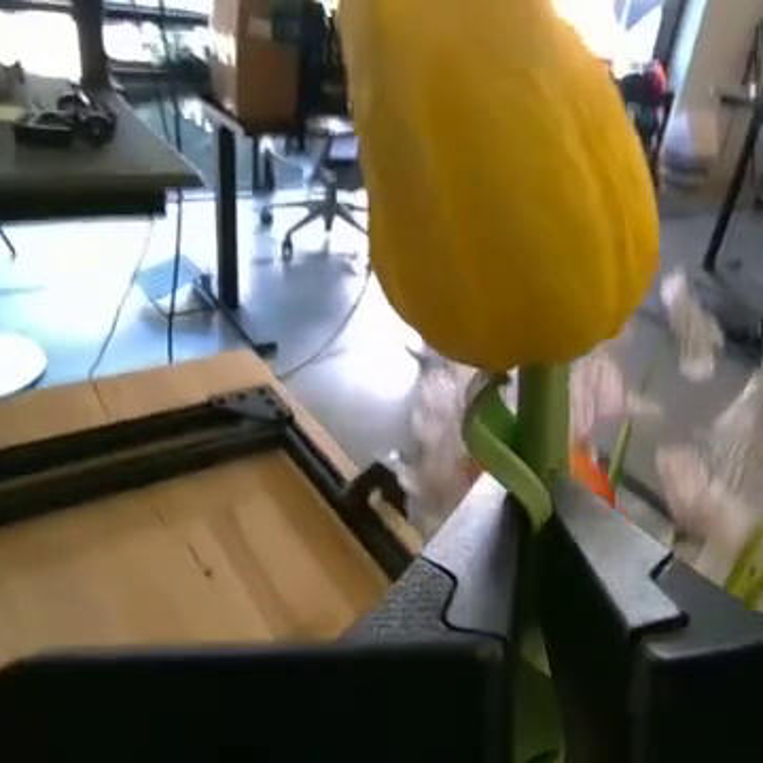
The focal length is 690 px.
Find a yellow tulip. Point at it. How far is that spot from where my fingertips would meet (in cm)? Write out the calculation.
Where the fingertips would meet: pixel (536, 498), depth ≈ 10.9 cm
Yellow tulip: pixel (507, 181), depth ≈ 8.3 cm
Forward = object depth − fingertip depth = 8.3 − 10.9 = -2.6 cm
Right of the fingertips ≈ -0.6 cm
Down from the fingertips ≈ -4.3 cm
Total distance = √(forward² + right² + down²) = √((-2.6)² + (-0.6)² + (-4.3)²) = 5.1 cm
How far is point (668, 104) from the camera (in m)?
4.073
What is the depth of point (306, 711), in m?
0.035
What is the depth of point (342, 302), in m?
2.899
